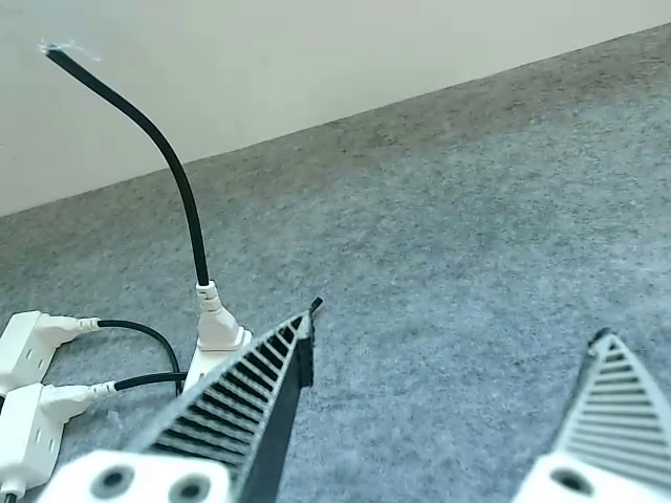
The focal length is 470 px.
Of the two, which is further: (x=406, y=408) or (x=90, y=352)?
(x=90, y=352)

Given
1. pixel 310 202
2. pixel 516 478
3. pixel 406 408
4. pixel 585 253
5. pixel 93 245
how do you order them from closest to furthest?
1. pixel 516 478
2. pixel 406 408
3. pixel 585 253
4. pixel 310 202
5. pixel 93 245

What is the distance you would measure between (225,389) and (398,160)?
0.969 feet

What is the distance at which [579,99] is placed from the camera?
35.9cm

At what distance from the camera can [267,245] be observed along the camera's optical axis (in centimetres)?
33.5

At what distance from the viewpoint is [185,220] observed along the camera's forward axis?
0.39m

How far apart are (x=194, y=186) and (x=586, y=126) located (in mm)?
318

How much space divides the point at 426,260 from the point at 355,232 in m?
0.06

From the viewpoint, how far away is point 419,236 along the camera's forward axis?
0.30 metres

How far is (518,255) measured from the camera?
266mm

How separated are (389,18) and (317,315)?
0.27 m

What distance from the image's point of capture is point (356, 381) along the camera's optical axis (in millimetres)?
236

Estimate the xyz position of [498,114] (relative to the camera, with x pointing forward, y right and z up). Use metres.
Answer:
(0.374, 0.128, 0.108)

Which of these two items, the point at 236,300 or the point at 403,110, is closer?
the point at 236,300

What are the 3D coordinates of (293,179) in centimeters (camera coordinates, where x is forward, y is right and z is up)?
(38.8, -3.5, 5.9)

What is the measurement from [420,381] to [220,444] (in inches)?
6.20

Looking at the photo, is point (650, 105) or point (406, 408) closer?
point (406, 408)

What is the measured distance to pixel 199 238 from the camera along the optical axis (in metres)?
0.22

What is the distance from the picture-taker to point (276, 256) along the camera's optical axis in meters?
0.32

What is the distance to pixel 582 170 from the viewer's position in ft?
0.99

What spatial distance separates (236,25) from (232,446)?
1.264 feet

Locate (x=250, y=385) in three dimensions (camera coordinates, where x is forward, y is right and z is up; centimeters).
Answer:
(9.9, -1.8, -2.8)

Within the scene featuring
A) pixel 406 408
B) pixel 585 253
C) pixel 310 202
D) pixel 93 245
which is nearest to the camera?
pixel 406 408
